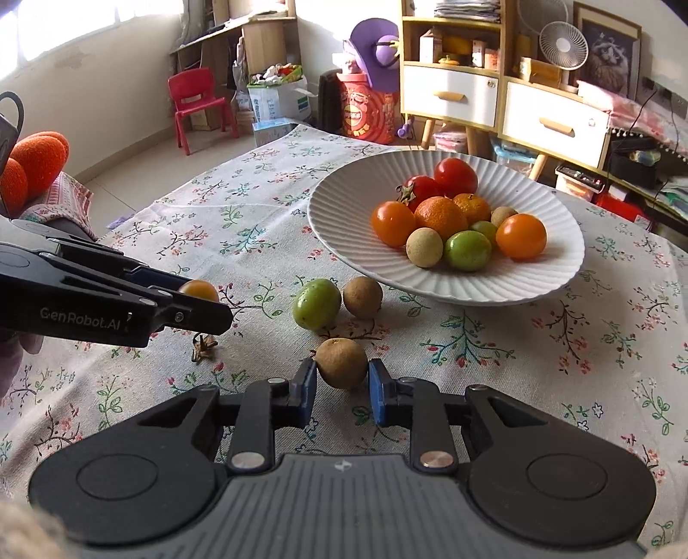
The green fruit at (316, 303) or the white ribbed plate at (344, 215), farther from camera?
The white ribbed plate

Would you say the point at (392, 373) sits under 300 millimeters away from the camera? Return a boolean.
True

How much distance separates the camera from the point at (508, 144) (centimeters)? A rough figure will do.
About 96 centimeters

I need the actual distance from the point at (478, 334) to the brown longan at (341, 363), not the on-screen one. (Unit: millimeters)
About 93 millimeters

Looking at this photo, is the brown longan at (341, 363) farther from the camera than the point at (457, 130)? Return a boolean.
False

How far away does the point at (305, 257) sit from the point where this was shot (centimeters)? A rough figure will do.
About 25 centimeters

